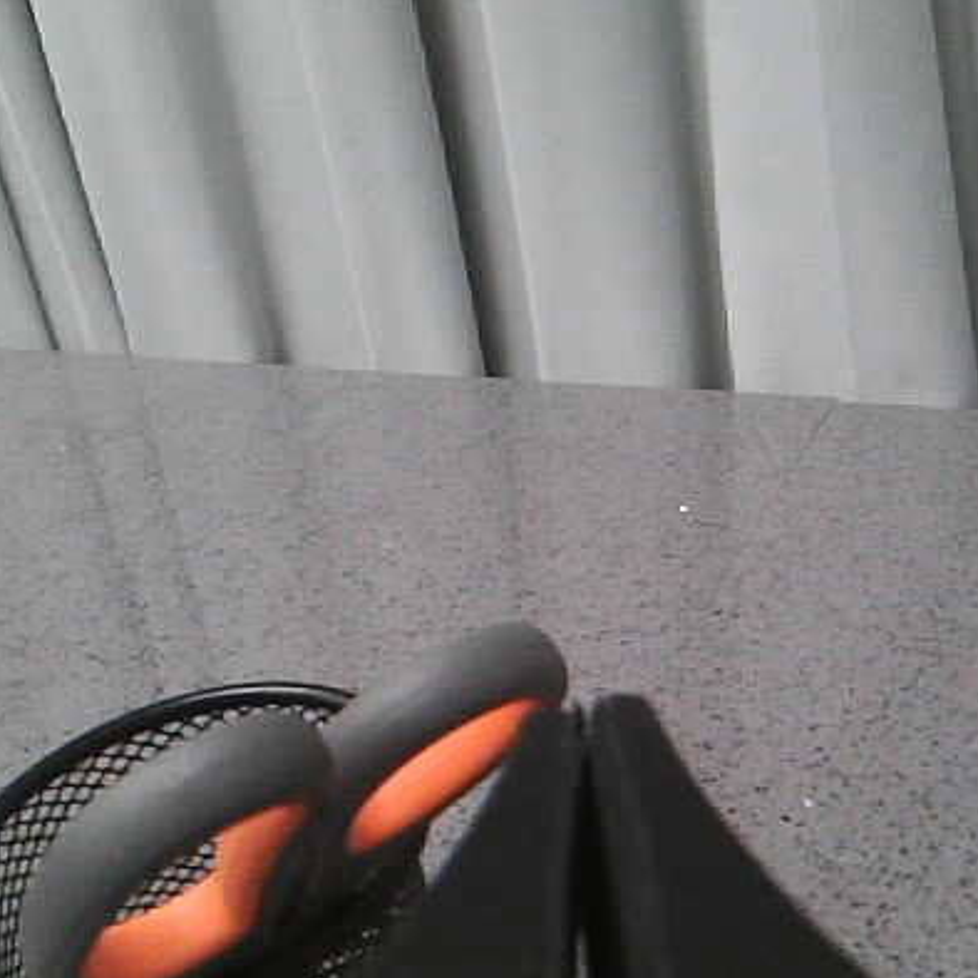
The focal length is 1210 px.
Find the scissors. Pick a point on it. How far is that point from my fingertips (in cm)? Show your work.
Where the fingertips would meet: at (597, 793), depth ≈ 11.7 cm
Scissors: at (309, 810), depth ≈ 15.9 cm
Ahead = object depth − fingertip depth = 15.9 − 11.7 = 4.2 cm
Right of the fingertips ≈ -3.7 cm
Down from the fingertips ≈ 1.3 cm
Distance = √(ahead² + right² + down²) = √(4.2² + (-3.7)² + 1.3²) = 5.7 cm
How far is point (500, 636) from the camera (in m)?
0.167
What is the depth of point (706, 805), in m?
0.091
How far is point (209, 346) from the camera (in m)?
0.810
